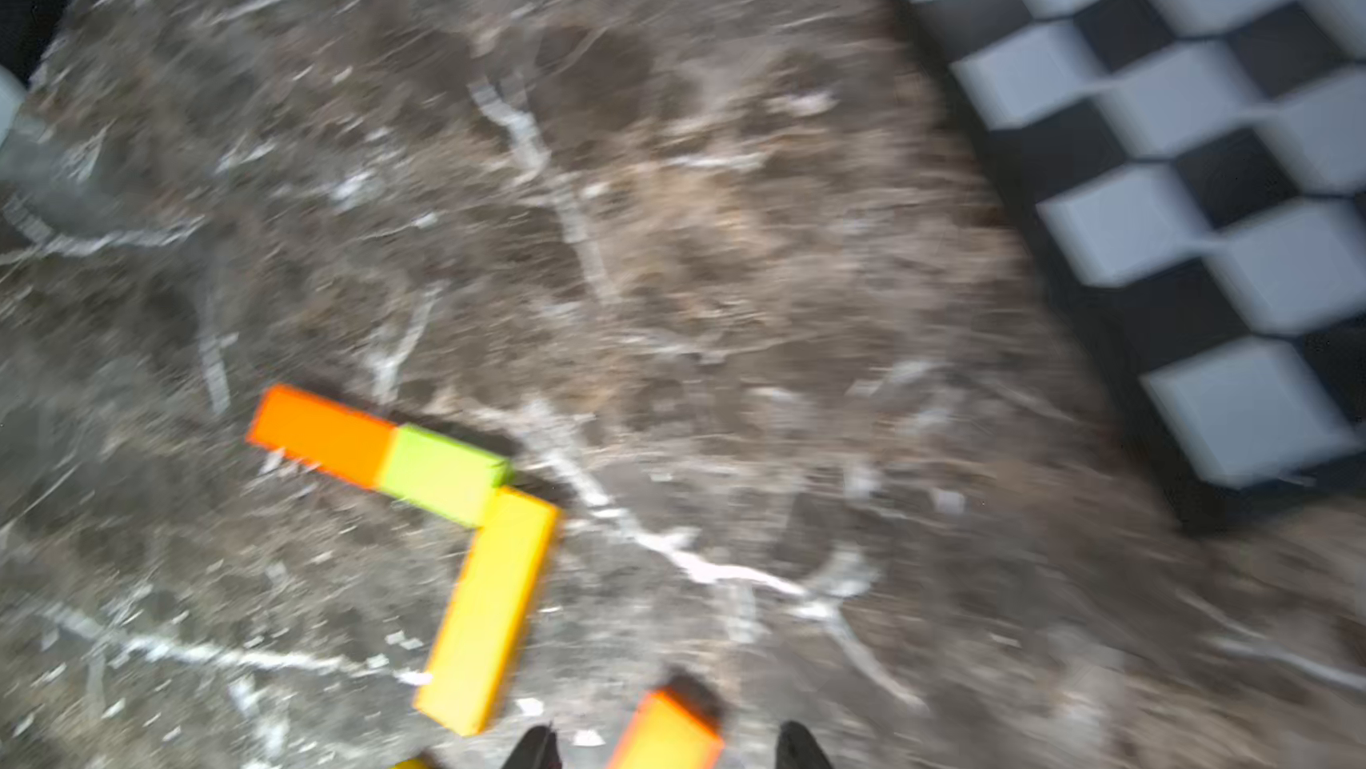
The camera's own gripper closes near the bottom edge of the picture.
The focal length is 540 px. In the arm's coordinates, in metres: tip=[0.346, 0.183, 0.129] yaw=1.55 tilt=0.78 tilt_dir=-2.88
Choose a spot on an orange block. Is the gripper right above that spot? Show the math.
Orange block: at (666, 754)
Spot straight below the gripper: (743, 674)
Error right in the picture ~ -0.027 m
Error up in the picture ~ -0.025 m
Picture right, in the arm's axes = (cos(yaw), sin(yaw)) = (cos(1.55), sin(1.55)) = (0.021, 1.000)
Picture up, in the arm's axes = (-sin(yaw), cos(yaw)) = (-1.000, 0.021)
Move = error right * picture right + error up * picture up = -0.027 * (0.021, 1.000) + (-0.025) * (-1.000, 0.021) = (0.024, -0.028) m
New position = tip + move = (0.346, 0.183) + (0.024, -0.028) = (0.370, 0.155) m
Length of the move = sqrt(0.024**2 + (-0.028)**2) = 0.037 m
Lined up (within 0.02 m)? 0.037 >= 0.02, so no
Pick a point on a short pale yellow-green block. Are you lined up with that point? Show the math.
Short pale yellow-green block: at (442, 474)
Spot straight below the gripper: (743, 674)
Error right in the picture ~ -0.131 m
Error up in the picture ~ 0.075 m
Picture right, in the arm's axes = (cos(yaw), sin(yaw)) = (cos(1.55), sin(1.55)) = (0.021, 1.000)
Picture up, in the arm's axes = (-sin(yaw), cos(yaw)) = (-1.000, 0.021)
Move = error right * picture right + error up * picture up = -0.131 * (0.021, 1.000) + 0.075 * (-1.000, 0.021) = (-0.078, -0.129) m
New position = tip + move = (0.346, 0.183) + (-0.078, -0.129) = (0.268, 0.054) m
Length of the move = sqrt((-0.078)**2 + (-0.129)**2) = 0.151 m
Lined up (within 0.02 m)? 0.151 >= 0.02, so no
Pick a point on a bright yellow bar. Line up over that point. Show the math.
Bright yellow bar: at (480, 630)
Spot straight below the gripper: (743, 674)
Error right in the picture ~ -0.106 m
Error up in the picture ~ 0.013 m
Picture right, in the arm's axes = (cos(yaw), sin(yaw)) = (cos(1.55), sin(1.55)) = (0.021, 1.000)
Picture up, in the arm's axes = (-sin(yaw), cos(yaw)) = (-1.000, 0.021)
Move = error right * picture right + error up * picture up = -0.106 * (0.021, 1.000) + 0.013 * (-1.000, 0.021) = (-0.015, -0.106) m
New position = tip + move = (0.346, 0.183) + (-0.015, -0.106) = (0.331, 0.077) m
Length of the move = sqrt((-0.015)**2 + (-0.106)**2) = 0.107 m
Lined up to begin with (within 0.02 m)? 0.107 >= 0.02, so no
